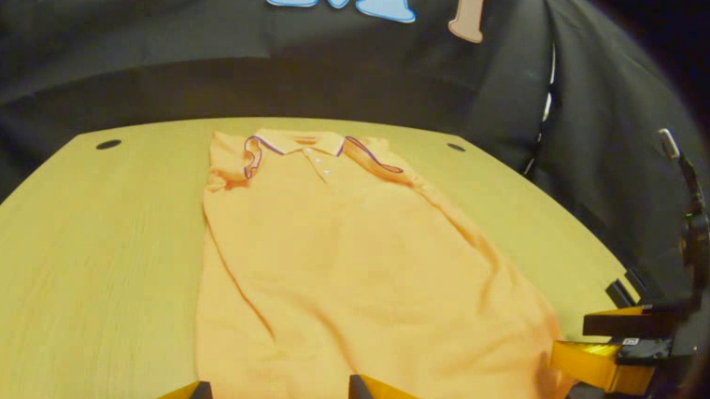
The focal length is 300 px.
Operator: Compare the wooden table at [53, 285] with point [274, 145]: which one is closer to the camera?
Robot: The wooden table at [53, 285].
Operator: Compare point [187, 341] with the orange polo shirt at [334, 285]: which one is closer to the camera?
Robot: Point [187, 341].
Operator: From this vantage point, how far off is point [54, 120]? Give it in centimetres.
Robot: 47.7 cm.
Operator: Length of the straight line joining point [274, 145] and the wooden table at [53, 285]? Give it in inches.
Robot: 17.4 in.
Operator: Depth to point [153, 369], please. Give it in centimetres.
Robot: 13.7 cm.
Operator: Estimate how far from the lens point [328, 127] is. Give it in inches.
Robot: 28.8 in.
